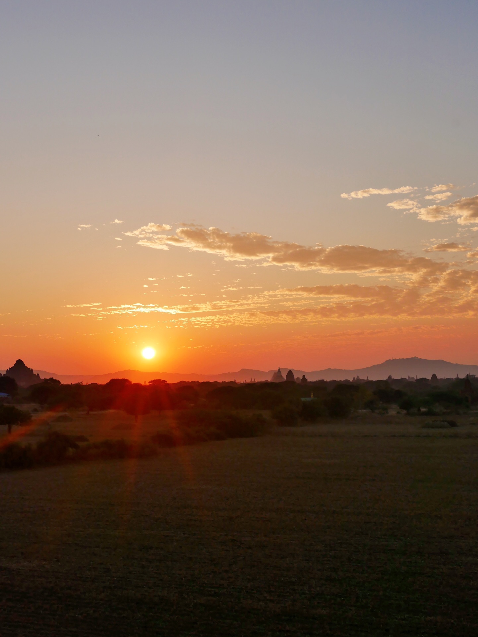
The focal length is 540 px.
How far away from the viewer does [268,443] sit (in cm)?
3731

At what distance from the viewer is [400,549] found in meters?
11.7

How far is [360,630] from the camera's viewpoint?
770 cm

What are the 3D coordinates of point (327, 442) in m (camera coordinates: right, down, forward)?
(6.16, 8.63, 37.25)

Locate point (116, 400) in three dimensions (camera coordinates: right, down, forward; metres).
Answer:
(-17.25, 11.54, 75.69)

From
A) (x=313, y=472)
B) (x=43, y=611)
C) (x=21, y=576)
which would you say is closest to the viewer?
(x=43, y=611)

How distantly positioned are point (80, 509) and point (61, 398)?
2449 inches

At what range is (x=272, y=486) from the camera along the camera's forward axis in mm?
19734

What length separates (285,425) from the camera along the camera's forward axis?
5481cm

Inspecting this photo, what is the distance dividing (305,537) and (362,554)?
173cm

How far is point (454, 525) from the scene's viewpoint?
550 inches

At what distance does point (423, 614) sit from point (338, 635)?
5.12 ft

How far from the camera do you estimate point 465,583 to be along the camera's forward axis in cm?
953

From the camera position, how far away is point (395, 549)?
11.7 meters

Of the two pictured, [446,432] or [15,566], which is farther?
[446,432]

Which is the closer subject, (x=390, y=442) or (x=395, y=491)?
(x=395, y=491)

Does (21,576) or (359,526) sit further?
(359,526)

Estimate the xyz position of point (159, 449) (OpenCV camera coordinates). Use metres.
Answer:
(-4.89, 8.07, 33.19)

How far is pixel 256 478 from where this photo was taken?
71.0ft

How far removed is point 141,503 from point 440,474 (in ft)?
43.1

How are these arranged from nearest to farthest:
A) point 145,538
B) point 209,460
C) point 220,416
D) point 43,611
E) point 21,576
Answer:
point 43,611 < point 21,576 < point 145,538 < point 209,460 < point 220,416

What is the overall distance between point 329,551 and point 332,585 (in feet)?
7.05

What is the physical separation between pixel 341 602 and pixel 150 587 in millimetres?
3295
